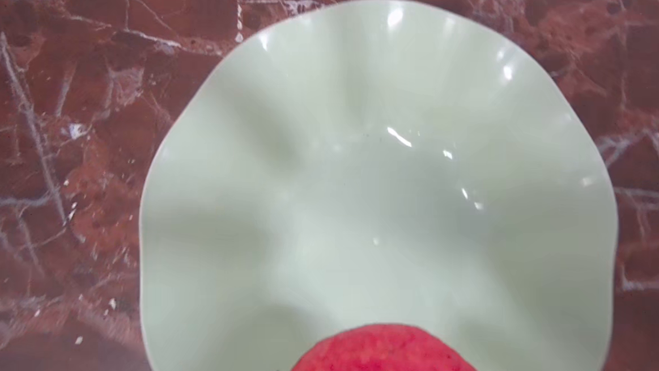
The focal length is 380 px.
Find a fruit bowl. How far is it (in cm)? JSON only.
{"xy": [380, 177], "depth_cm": 24.2}
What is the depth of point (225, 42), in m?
0.269
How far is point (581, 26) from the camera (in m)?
0.276
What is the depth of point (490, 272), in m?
0.225
